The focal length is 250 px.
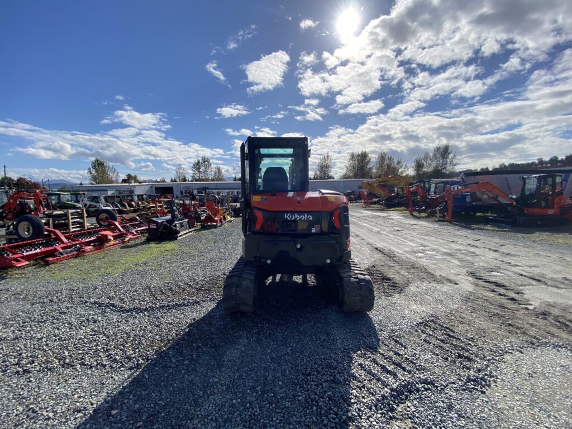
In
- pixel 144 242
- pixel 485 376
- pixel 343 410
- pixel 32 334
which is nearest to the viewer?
pixel 343 410

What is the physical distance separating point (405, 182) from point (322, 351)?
79.5ft

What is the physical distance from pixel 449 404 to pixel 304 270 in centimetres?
228

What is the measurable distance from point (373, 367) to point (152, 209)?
2031cm

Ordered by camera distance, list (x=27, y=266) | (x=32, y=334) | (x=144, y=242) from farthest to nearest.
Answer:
(x=144, y=242), (x=27, y=266), (x=32, y=334)

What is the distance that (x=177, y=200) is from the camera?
69.4ft

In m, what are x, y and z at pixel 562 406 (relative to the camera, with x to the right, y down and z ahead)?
(2.43, 1.69, 2.23)

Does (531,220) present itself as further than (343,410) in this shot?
Yes

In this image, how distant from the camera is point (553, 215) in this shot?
489 inches

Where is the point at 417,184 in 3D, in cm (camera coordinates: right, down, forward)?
(1260, -292, 2439)

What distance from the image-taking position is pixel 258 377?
2.62m

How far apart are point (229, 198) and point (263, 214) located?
16.7 m

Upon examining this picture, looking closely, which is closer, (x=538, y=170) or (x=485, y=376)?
(x=485, y=376)

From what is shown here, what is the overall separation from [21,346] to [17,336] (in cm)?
37

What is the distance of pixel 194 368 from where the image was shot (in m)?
2.74

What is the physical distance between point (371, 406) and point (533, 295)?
14.2ft

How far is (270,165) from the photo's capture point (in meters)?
4.60

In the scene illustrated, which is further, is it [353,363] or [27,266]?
[27,266]

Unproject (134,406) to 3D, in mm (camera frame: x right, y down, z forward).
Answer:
(-1353, 1718, 2279)

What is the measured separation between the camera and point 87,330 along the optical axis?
11.6 ft

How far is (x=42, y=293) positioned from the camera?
4926mm

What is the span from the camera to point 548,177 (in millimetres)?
12945

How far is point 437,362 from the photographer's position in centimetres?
284
